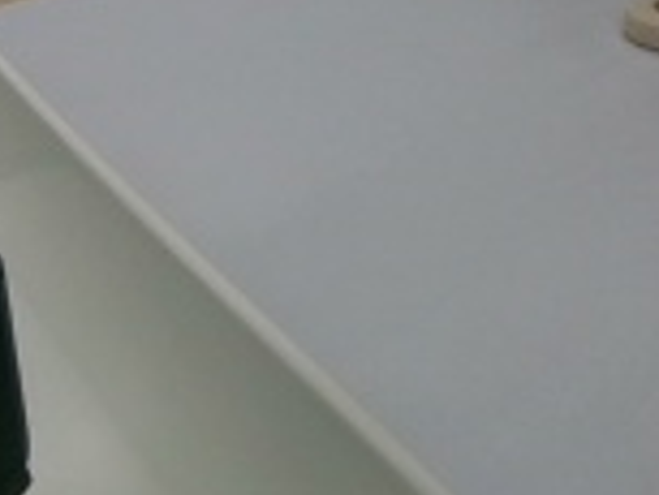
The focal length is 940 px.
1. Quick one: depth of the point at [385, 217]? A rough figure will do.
0.30m.
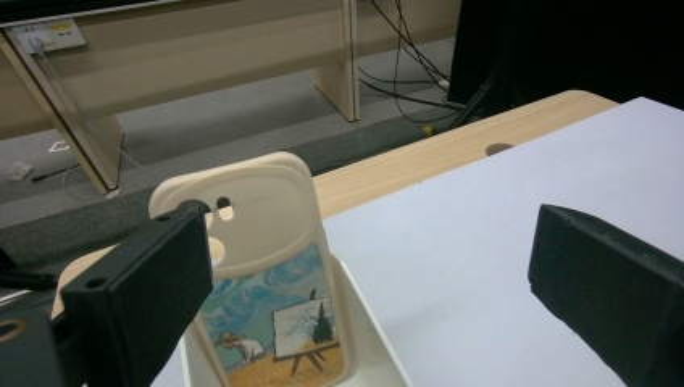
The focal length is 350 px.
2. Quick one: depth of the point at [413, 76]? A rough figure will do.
2.16m.
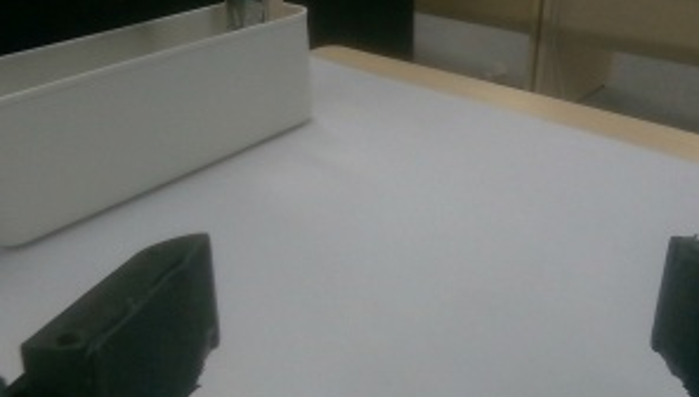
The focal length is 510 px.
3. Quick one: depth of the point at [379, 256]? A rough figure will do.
0.30m.
